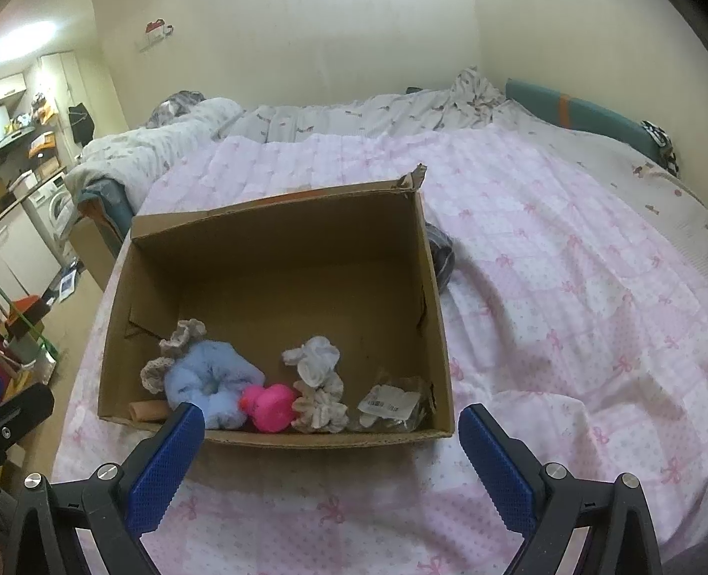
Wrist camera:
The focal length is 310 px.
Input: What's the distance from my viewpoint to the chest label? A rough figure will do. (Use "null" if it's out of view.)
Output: null
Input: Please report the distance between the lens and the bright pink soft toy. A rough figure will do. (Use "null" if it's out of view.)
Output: It's about 0.23 m away.
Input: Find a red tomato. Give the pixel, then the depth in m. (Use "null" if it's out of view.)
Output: null
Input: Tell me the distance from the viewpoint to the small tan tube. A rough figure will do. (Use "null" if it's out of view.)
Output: Its depth is about 0.22 m.
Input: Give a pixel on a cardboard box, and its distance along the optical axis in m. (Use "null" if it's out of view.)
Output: (281, 243), 0.29 m
